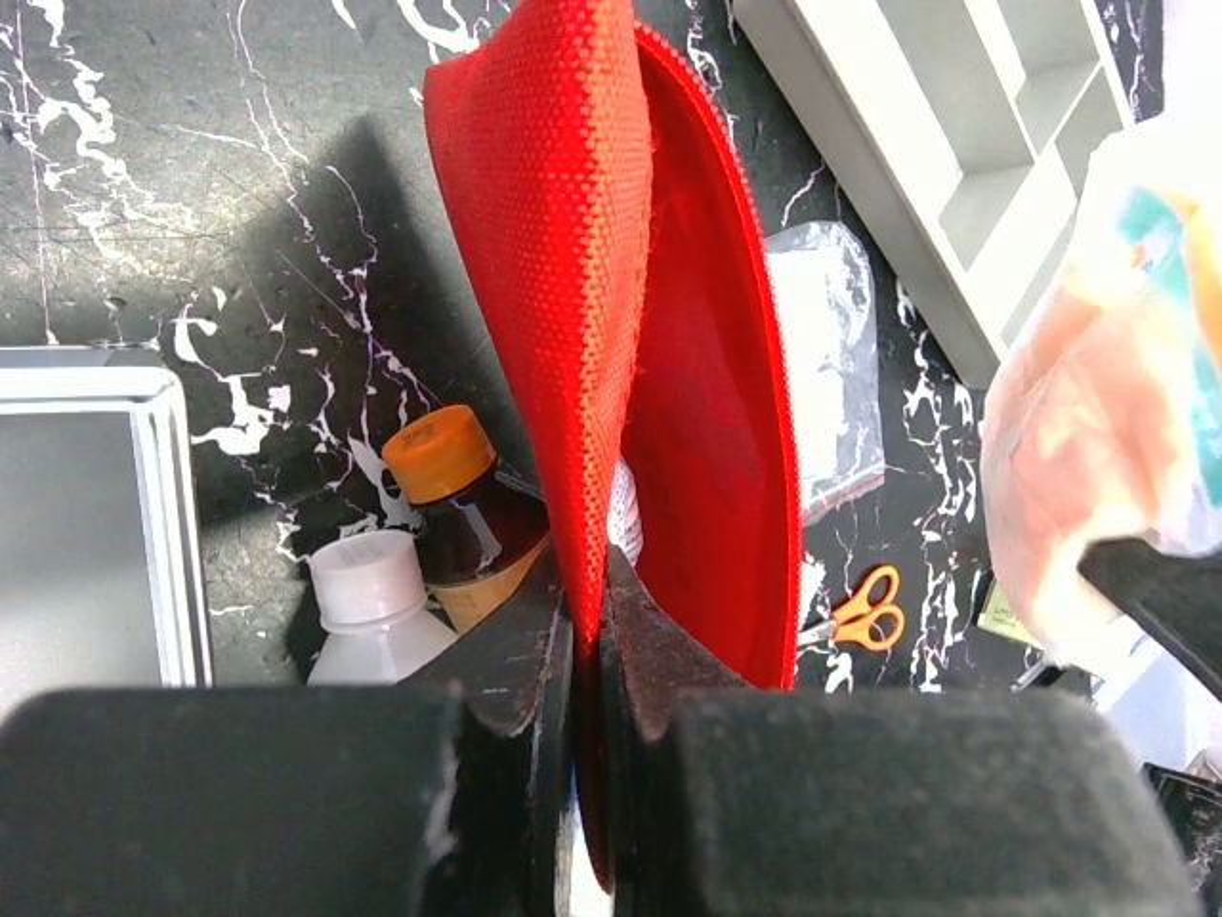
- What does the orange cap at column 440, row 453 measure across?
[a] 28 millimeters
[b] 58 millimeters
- [a]
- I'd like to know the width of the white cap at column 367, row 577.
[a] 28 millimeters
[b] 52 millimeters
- [a]
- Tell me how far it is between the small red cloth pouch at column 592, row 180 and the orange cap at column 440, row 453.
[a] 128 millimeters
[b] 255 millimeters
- [a]
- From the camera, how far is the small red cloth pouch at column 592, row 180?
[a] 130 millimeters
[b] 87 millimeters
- [b]
